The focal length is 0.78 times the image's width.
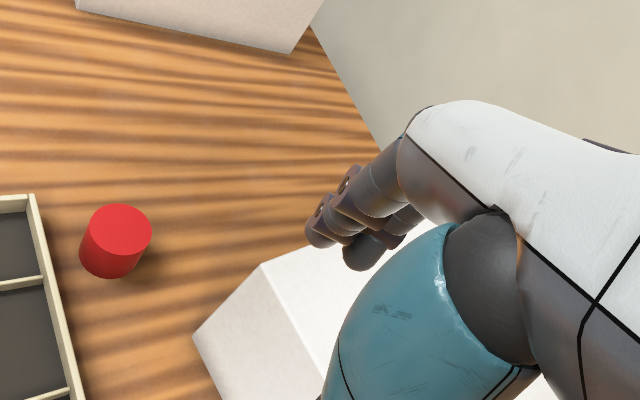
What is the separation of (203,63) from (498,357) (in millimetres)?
714

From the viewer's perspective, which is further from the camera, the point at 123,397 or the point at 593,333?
the point at 123,397

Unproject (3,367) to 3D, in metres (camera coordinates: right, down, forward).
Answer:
(-0.250, 0.132, 0.397)

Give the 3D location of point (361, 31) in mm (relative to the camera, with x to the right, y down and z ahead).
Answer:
(105, -425, 1272)

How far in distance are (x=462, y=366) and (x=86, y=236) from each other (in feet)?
1.442

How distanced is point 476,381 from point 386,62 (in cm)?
119.1

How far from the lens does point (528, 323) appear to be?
8.5 cm

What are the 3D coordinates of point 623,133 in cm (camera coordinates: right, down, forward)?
(51.0, -11.2, 84.7)

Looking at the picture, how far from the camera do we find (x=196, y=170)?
62.1 centimetres

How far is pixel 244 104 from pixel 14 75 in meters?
0.290

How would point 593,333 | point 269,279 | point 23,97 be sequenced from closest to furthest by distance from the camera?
point 593,333 < point 269,279 < point 23,97

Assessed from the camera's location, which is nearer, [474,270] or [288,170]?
[474,270]

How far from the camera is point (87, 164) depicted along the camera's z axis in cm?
54.6

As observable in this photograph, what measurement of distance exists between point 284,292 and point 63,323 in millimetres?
188

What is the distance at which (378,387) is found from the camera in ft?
0.336

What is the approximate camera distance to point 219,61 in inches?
29.98

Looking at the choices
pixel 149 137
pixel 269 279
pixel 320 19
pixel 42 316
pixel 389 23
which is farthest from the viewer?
pixel 320 19

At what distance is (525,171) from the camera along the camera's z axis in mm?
97

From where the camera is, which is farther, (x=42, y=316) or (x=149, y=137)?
(x=149, y=137)

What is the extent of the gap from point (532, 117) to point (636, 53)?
0.196m

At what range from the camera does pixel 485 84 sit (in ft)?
3.374

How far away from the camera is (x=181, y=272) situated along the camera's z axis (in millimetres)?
534

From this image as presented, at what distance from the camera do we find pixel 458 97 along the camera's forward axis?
1078 mm
